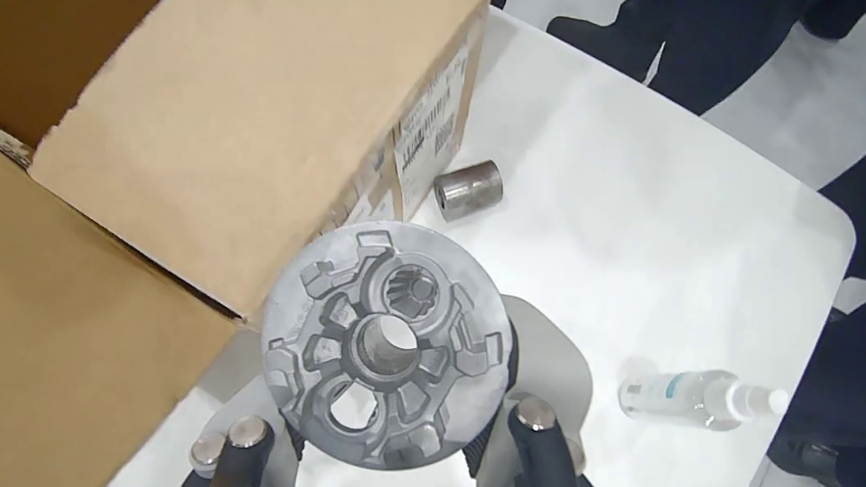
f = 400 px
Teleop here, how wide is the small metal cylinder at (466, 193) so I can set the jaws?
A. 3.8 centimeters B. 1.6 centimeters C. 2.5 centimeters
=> A
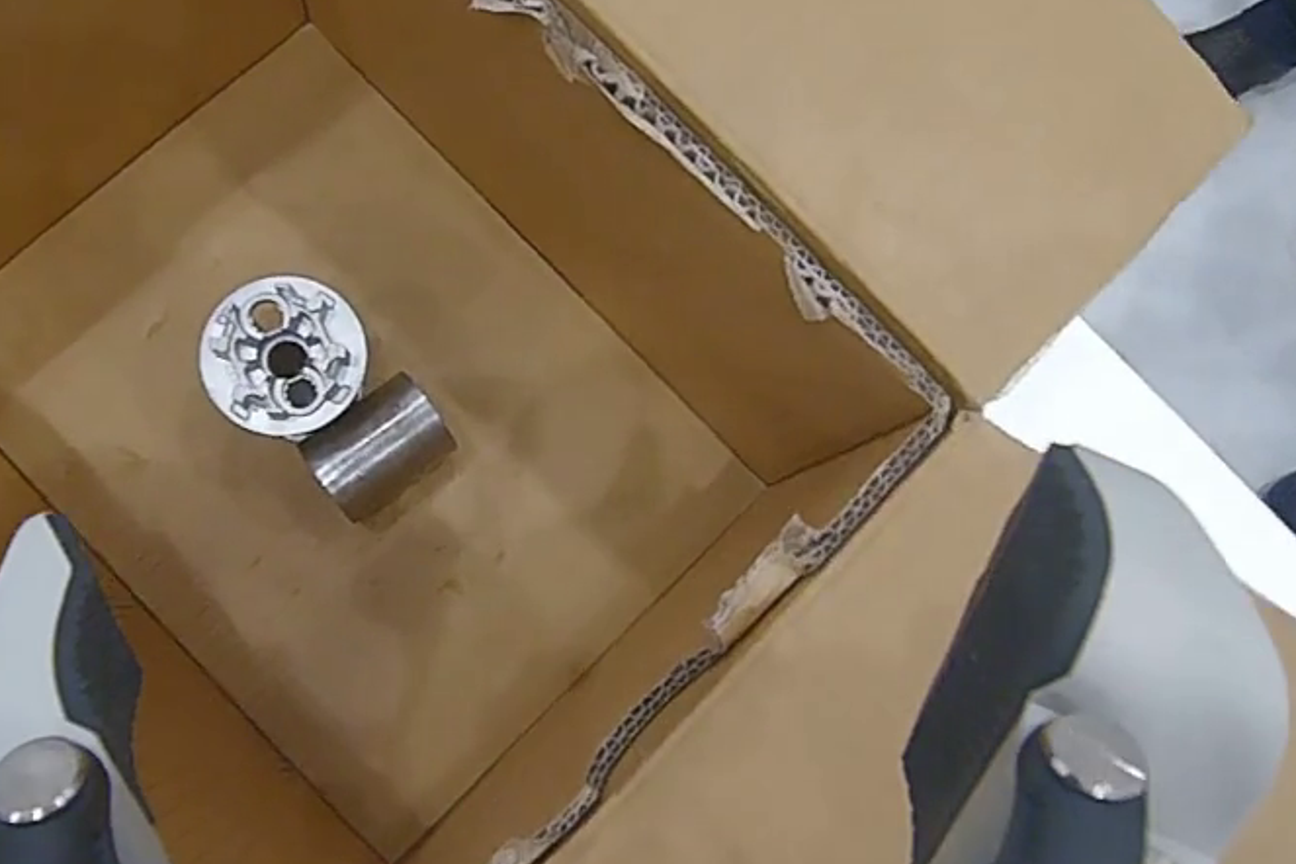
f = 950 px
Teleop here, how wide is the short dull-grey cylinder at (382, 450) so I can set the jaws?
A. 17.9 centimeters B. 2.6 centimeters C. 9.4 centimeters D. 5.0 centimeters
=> D
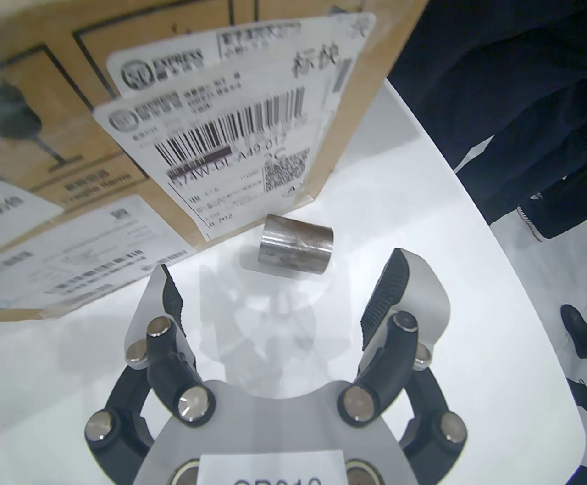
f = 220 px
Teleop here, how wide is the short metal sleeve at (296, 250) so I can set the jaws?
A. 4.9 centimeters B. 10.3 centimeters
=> A
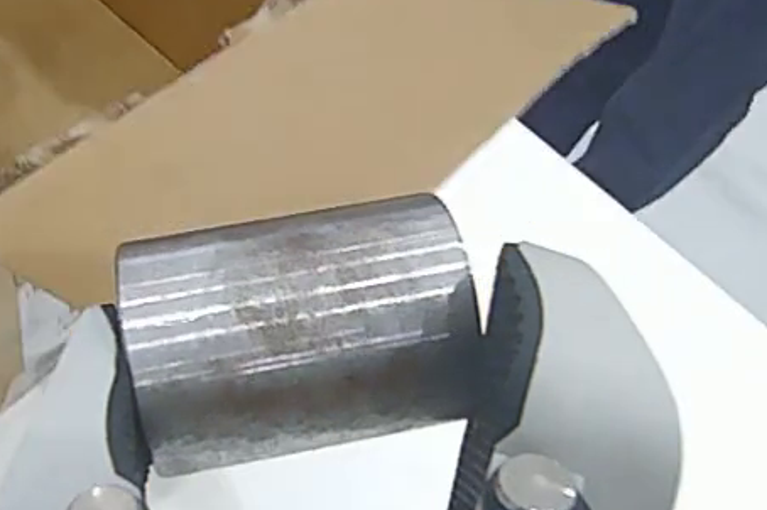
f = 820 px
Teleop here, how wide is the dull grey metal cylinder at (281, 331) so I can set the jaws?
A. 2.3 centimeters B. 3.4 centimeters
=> B
